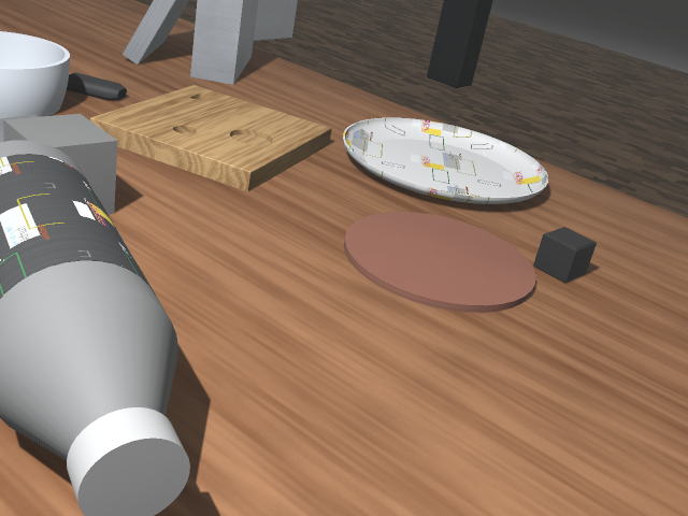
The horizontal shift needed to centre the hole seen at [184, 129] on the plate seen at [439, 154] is 18 cm.
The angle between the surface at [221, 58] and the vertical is 0°.
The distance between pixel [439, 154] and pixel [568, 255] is 18 cm.
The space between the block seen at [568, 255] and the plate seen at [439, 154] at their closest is 6 cm.
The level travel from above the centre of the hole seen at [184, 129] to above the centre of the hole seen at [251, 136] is 4 cm.
